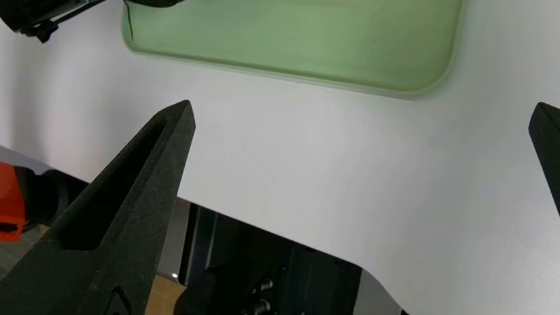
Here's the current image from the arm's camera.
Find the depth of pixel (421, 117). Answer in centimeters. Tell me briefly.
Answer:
32.9 centimeters or so.
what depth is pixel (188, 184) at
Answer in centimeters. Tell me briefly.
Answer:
47.3 centimeters.
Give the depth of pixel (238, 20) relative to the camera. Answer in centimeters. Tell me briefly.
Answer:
Estimated at 42.9 centimeters.
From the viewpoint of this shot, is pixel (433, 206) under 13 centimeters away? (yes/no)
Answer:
no
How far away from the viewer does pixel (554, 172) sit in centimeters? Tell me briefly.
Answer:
About 10.0 centimeters from the camera.
